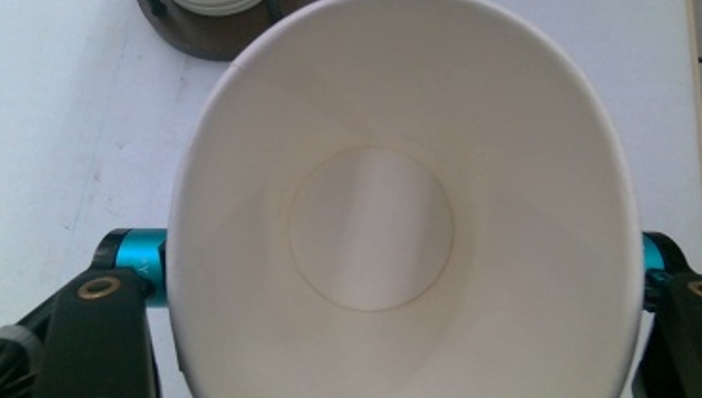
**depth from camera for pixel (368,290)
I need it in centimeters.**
That's 11.0 cm.

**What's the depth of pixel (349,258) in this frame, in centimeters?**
Close to 11.0 cm.

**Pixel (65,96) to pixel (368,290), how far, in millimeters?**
Best guess: 210 mm.

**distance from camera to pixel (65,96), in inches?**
Approximately 8.7 in.

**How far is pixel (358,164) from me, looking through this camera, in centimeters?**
Roughly 11.4 cm.

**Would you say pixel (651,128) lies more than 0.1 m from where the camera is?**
yes

